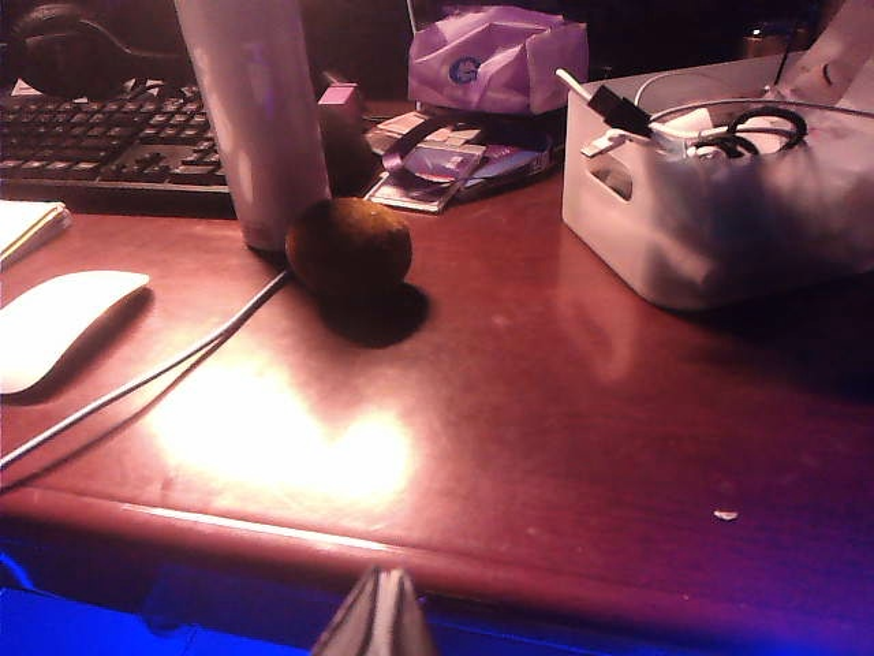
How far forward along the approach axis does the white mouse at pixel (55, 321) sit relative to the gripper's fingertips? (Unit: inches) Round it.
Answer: 9in
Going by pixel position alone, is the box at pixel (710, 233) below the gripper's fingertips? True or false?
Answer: False
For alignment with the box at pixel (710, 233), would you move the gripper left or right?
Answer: Right
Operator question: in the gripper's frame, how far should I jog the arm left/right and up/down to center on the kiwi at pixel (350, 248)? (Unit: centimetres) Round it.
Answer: Left by 5cm, down by 4cm
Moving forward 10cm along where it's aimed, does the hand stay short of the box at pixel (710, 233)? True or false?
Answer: True
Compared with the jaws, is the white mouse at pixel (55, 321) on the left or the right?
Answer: Left
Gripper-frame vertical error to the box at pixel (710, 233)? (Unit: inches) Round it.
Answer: Down by 1in
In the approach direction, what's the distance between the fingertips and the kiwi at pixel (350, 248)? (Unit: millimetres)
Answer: 246mm
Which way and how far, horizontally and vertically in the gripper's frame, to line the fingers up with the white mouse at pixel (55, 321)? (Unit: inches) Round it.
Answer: Left by 8in, down by 3in
